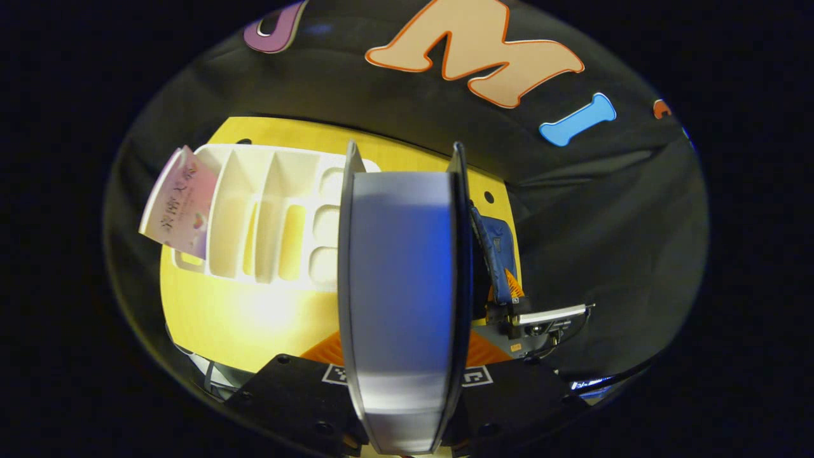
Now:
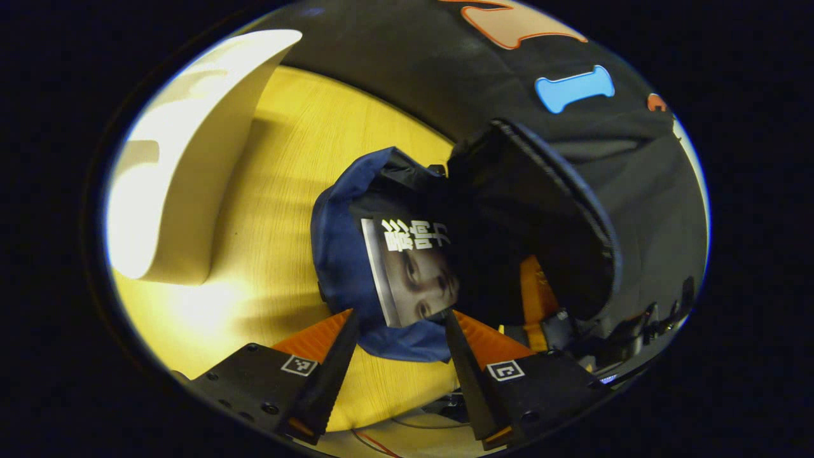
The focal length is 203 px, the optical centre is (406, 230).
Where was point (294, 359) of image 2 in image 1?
on the gripper
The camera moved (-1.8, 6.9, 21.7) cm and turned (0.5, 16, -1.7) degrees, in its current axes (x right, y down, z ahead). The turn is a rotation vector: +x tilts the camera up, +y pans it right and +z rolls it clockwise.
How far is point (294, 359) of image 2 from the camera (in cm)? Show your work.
In image 1: it moves with the camera, so can't triangulate
Estimated depth ≈ 6.5 cm
